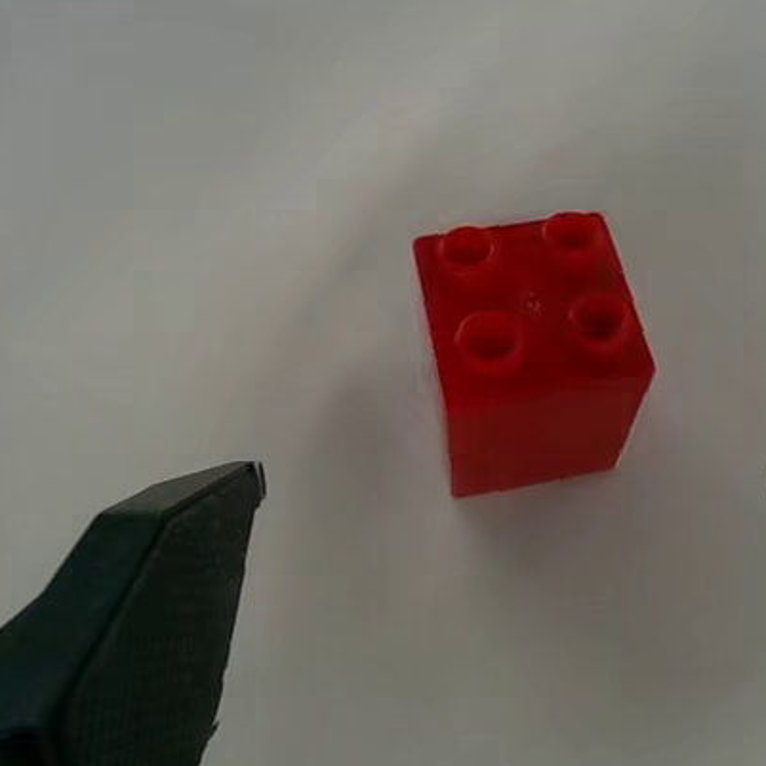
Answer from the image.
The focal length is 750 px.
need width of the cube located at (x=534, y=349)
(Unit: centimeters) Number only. 3.2
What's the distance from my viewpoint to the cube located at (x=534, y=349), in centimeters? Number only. 11.3
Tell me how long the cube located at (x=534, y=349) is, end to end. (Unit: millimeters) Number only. 45
